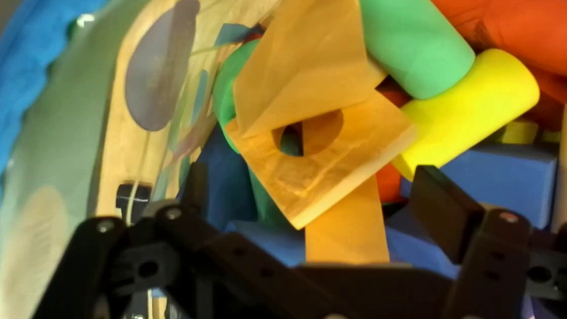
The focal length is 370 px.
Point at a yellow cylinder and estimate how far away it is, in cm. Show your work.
Position in the image: (455, 118)
Opposite edges: (444, 92), (478, 142)
Size in the image = √((478 - 444)² + (142 - 92)²) = 60 px
True size ≈ 3.3 cm
Distance = focal length × true size / size in the image = 370 × 3.3 / 60 = 20.4 cm
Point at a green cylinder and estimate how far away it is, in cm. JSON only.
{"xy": [415, 42], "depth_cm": 18.7}
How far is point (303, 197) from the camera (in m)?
0.186
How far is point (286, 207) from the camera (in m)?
0.189
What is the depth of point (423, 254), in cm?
21.5
